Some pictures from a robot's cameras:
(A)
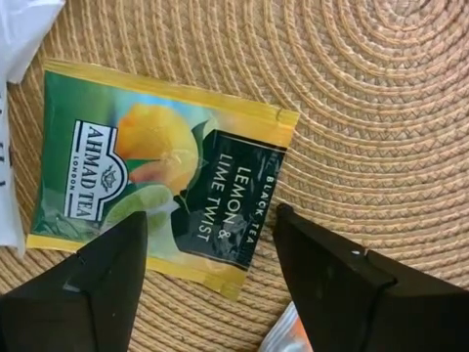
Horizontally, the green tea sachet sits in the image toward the left.
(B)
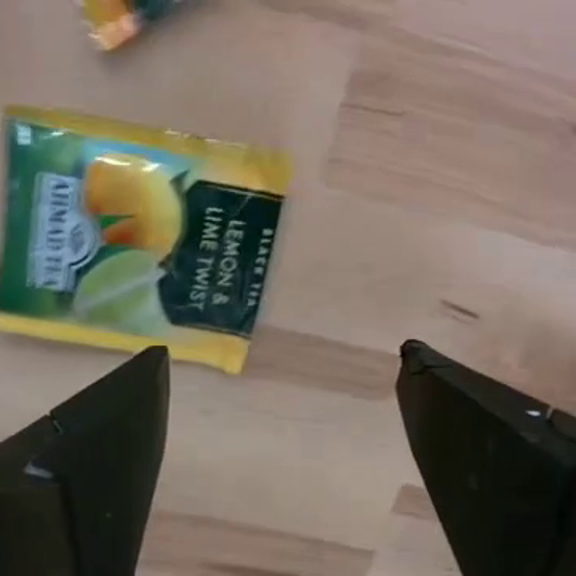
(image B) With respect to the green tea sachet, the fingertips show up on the right side of the frame.
